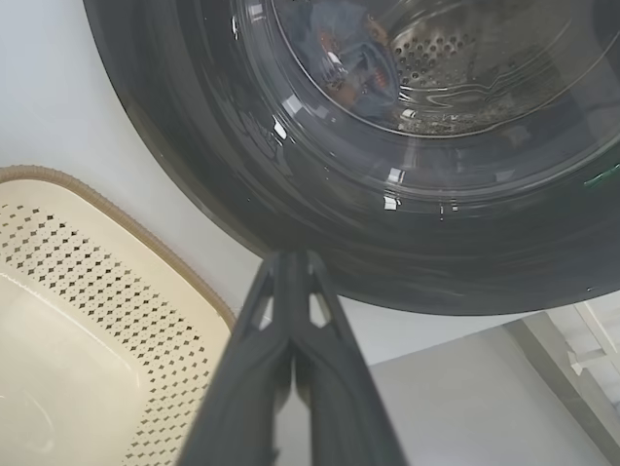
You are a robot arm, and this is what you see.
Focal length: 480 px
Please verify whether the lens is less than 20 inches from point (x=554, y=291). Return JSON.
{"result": true}
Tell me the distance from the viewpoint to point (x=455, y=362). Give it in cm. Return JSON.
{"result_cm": 112.1}
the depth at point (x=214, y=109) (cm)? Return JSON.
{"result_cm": 32.8}
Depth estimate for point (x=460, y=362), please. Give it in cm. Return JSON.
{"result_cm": 114.6}
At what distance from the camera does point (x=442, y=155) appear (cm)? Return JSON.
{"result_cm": 36.3}
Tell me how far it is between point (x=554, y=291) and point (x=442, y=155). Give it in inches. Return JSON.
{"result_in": 5.1}
